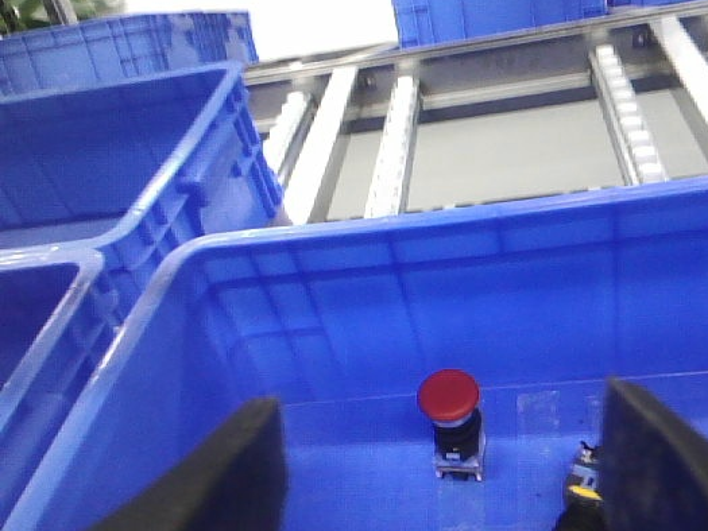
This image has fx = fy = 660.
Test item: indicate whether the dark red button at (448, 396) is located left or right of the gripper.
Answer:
right
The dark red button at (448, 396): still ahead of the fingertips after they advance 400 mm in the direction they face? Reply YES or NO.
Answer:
NO
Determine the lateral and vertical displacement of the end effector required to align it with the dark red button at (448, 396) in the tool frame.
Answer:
right: 10 mm, down: 149 mm
